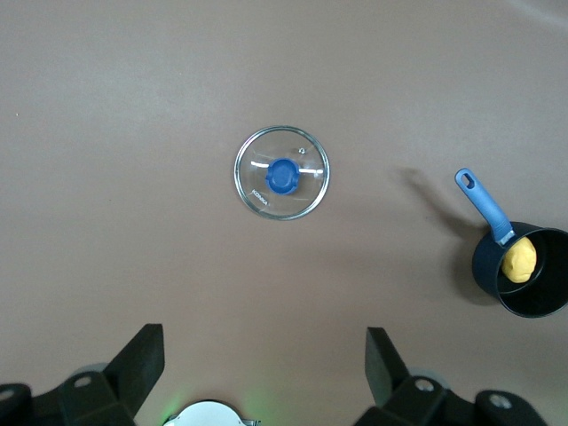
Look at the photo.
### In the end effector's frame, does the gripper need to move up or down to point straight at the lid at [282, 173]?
up

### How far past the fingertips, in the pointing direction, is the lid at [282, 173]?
about 41.7 cm

